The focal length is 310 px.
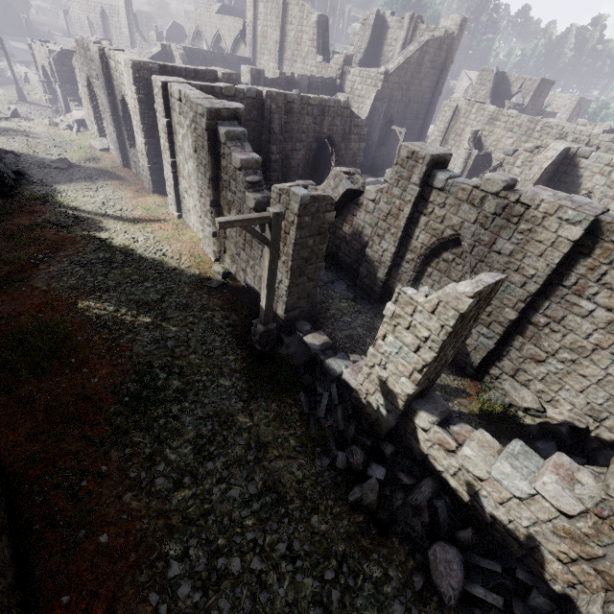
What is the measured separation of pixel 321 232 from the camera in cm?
880

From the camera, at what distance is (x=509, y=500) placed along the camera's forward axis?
579cm

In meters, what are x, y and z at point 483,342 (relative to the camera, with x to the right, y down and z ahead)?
(5.79, 1.15, 10.09)

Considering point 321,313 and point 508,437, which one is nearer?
point 508,437

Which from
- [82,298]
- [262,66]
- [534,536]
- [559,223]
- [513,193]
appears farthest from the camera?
[262,66]

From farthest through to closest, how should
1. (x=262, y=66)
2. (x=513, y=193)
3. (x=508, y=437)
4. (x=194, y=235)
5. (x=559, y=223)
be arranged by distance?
(x=262, y=66) → (x=194, y=235) → (x=508, y=437) → (x=513, y=193) → (x=559, y=223)

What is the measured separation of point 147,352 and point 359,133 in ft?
63.1

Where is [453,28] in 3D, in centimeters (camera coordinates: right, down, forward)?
(1366, -2603, 2867)

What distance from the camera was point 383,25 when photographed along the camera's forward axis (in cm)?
3334

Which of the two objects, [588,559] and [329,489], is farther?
[329,489]

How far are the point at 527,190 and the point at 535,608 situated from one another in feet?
30.2

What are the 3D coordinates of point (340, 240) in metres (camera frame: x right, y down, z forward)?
(1.57, -3.17, 14.60)

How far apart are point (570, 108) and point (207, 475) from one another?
59.8 m

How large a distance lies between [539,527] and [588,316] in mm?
5512

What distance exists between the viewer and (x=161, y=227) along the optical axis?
15.2 m

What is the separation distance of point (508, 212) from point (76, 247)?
15.9 m

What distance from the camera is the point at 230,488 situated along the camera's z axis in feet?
22.2

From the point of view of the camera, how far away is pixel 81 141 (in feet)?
75.8

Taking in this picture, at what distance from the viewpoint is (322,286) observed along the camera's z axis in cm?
1377

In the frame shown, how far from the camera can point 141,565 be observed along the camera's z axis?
552 centimetres

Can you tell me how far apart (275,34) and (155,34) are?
22.9 meters

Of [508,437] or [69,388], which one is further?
[508,437]

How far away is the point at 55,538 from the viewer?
18.3ft
